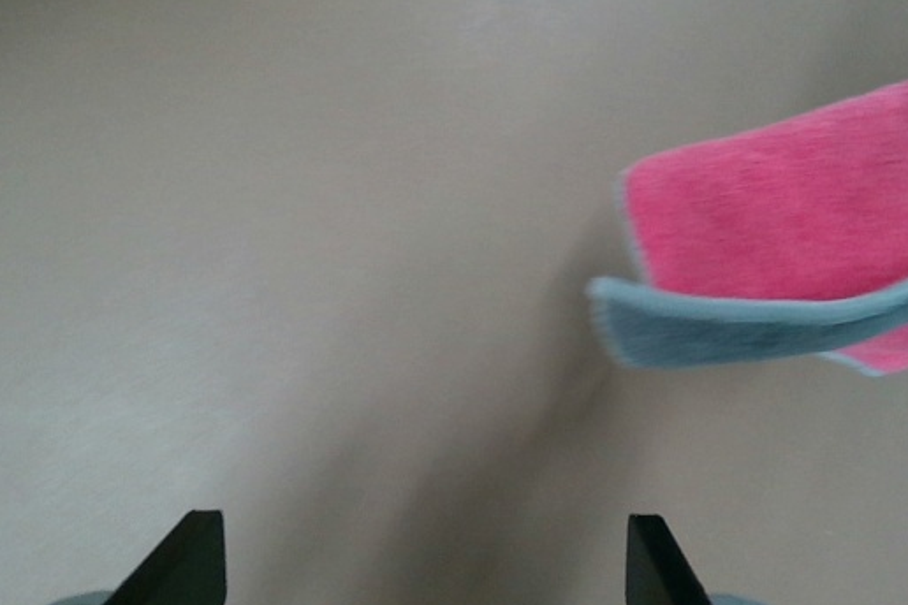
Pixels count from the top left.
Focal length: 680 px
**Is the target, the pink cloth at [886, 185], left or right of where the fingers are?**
right

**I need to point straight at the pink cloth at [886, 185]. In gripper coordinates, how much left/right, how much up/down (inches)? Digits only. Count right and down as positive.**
4.4, -3.3

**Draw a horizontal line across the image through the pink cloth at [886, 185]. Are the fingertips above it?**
no

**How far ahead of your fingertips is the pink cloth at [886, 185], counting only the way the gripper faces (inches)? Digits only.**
0.4

